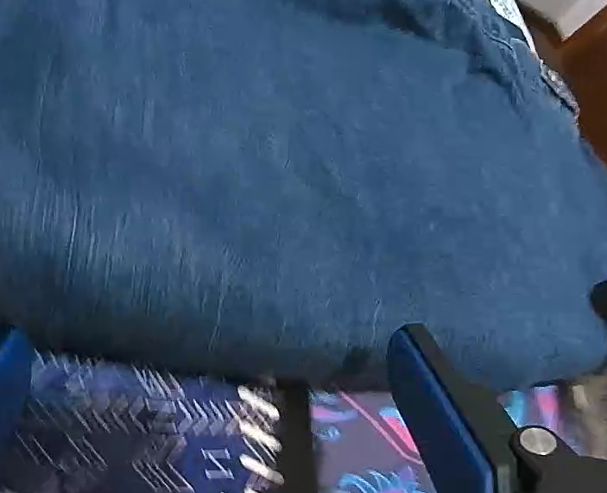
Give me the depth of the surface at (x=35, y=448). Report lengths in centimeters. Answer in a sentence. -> The camera is separated from the surface at (x=35, y=448) by 11.0 centimeters.
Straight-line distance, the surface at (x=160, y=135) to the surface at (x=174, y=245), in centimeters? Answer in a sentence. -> The surface at (x=160, y=135) and the surface at (x=174, y=245) sit about 2.9 centimeters from each other.
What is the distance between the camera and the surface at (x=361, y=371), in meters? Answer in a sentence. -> Looking through the camera, the surface at (x=361, y=371) is about 0.149 meters away.
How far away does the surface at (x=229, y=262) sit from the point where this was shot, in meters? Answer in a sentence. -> The distance from the camera to the surface at (x=229, y=262) is 0.124 meters.
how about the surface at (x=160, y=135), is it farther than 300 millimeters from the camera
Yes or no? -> No
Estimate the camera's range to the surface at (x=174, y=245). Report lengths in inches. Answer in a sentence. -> The range from the camera to the surface at (x=174, y=245) is 4.6 inches.
